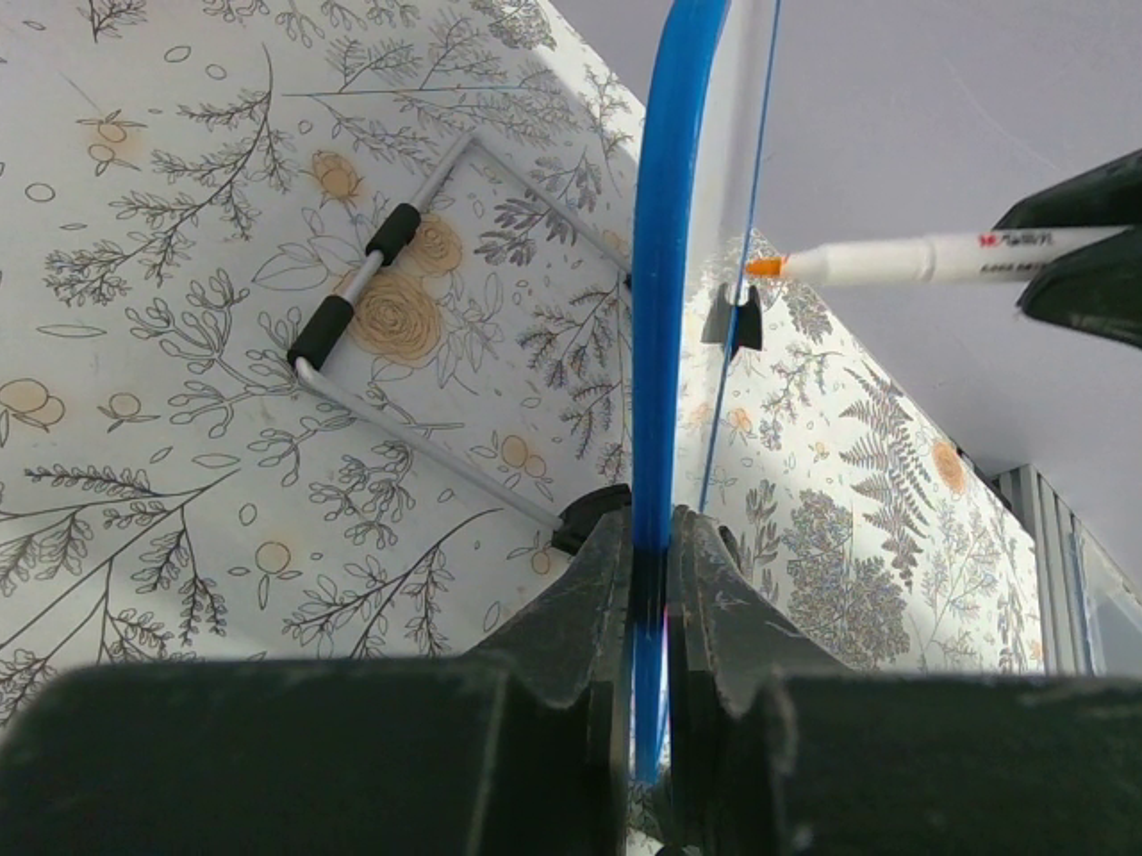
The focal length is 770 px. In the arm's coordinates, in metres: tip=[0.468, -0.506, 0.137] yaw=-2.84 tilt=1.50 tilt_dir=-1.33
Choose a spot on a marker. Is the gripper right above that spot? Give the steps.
Marker: at (964, 257)
Going straight down, the gripper lands at: (392, 670)
Offset right in the picture: about 0.021 m
Offset up in the picture: about 0.041 m
Picture right, in the arm's axes = (cos(yaw), sin(yaw)) = (cos(-2.84), sin(-2.84)) = (-0.955, -0.297)
Picture up, in the arm's axes = (-sin(yaw), cos(yaw)) = (0.297, -0.955)
Move = offset right * picture right + offset up * picture up = 0.021 * (-0.955, -0.297) + 0.041 * (0.297, -0.955) = (-0.008, -0.045) m
Goal = tip + move = (0.468, -0.506) + (-0.008, -0.045) = (0.460, -0.551) m
Distance to move = sqrt((-0.008)^2 + (-0.045)^2) = 0.046 m
Lined up (within 0.02 m)? 0.046 >= 0.02, so no
